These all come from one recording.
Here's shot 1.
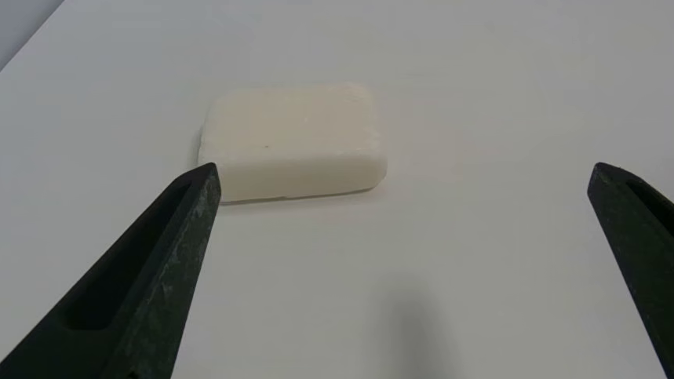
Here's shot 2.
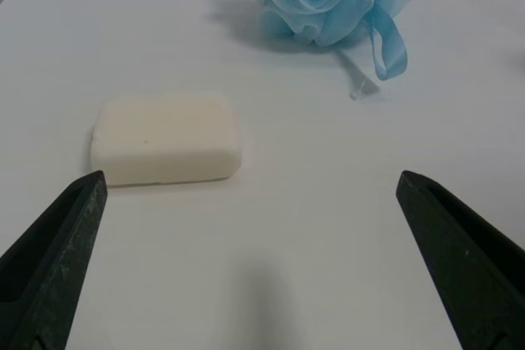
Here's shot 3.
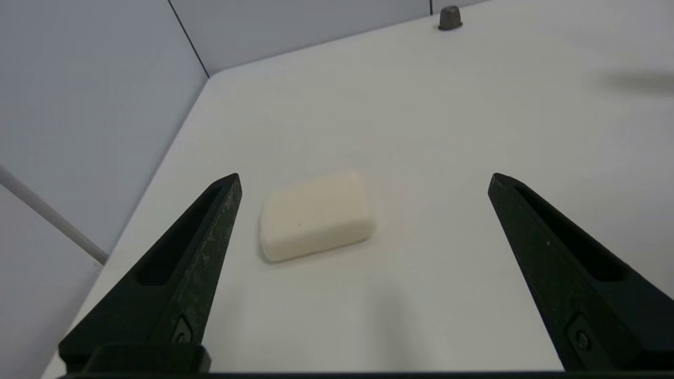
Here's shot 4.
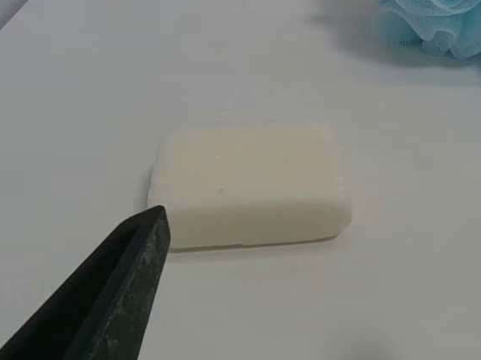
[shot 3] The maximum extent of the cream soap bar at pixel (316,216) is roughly 85 mm.
